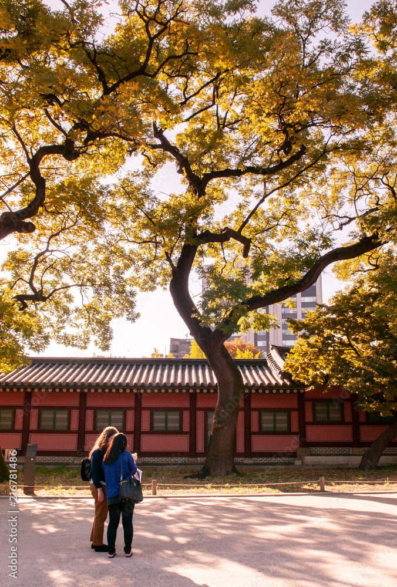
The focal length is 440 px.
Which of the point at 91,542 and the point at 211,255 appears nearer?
the point at 91,542

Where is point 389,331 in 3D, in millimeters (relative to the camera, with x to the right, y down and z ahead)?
(5943, 1181, 13836)

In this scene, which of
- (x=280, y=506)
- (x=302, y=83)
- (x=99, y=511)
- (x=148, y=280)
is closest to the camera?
(x=99, y=511)

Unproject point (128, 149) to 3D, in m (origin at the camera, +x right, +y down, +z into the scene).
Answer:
(-1.98, -4.09, 12.62)

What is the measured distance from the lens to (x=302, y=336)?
14617 millimetres

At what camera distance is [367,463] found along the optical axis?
1467cm

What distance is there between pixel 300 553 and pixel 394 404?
30.9 feet

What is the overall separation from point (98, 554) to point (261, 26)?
1245cm

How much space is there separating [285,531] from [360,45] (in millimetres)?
11572

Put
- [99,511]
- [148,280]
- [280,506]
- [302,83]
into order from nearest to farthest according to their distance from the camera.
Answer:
[99,511] → [280,506] → [302,83] → [148,280]

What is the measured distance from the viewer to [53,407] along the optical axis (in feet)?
54.3

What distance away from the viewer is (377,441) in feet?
48.0

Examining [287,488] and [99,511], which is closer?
[99,511]

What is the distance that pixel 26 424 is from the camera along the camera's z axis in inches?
646

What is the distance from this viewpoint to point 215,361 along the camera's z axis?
1320 centimetres

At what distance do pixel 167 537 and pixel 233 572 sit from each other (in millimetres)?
1654

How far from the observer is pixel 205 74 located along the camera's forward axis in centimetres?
1291

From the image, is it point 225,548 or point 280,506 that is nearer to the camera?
point 225,548

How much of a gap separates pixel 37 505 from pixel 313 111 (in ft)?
38.0

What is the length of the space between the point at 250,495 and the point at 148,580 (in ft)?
19.3

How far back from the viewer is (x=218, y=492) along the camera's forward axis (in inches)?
420

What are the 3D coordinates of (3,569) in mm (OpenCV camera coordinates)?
(-2142, 3031, 4867)

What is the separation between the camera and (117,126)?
9.56m
